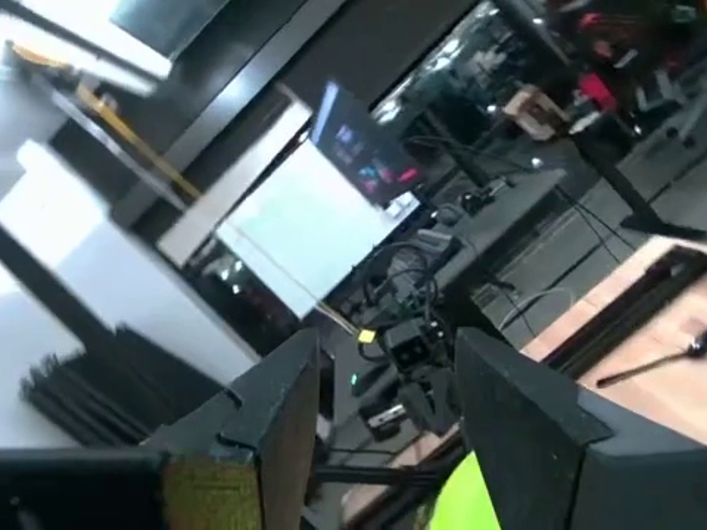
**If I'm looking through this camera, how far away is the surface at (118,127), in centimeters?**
343.4 cm

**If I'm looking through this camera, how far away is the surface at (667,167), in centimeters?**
308.3 cm

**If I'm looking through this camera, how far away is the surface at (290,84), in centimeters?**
341.6 cm

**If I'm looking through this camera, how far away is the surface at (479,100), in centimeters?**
330.4 cm

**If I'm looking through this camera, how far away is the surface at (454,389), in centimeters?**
55.0 cm

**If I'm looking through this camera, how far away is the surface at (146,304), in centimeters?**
356.2 cm

